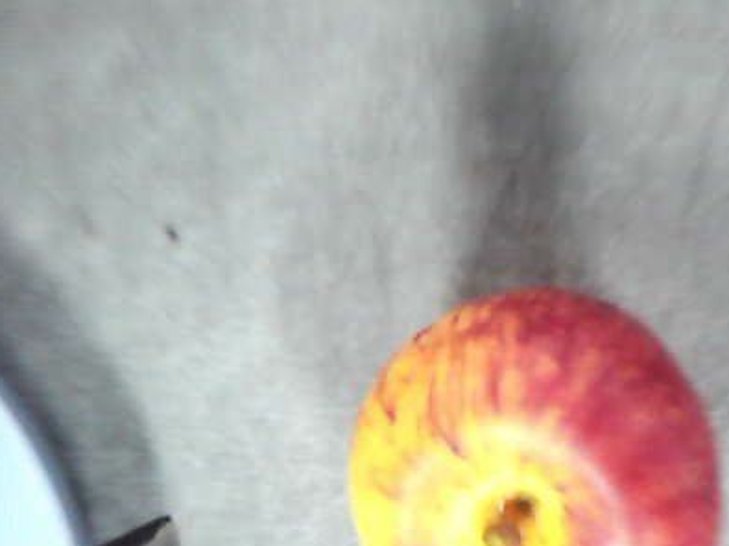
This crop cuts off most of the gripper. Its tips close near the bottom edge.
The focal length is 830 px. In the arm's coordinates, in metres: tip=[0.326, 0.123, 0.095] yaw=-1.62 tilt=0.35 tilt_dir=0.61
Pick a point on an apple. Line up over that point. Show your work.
Apple: pixel (537, 478)
Spot straight below the gripper: (496, 511)
Gap right in the picture ≈ 0.008 m
Gap up in the picture ≈ 0.007 m
Picture right, in the arm's axes = (cos(yaw), sin(yaw)) = (cos(-1.62), sin(-1.62)) = (-0.049, -0.999)
Picture up, in the arm's axes = (-sin(yaw), cos(yaw)) = (0.999, -0.049)
Move = gap right × picture right + gap up × picture up = 0.008 × (-0.049, -0.999) + 0.007 × (0.999, -0.049) = (0.007, -0.008) m
New position = tip + move = (0.326, 0.123) + (0.007, -0.008) = (0.333, 0.115) m
Distance to move = √(0.007² + (-0.008)²) = 0.011 m
Lined up already (within 0.02 m)? 0.011 < 0.02, so yes
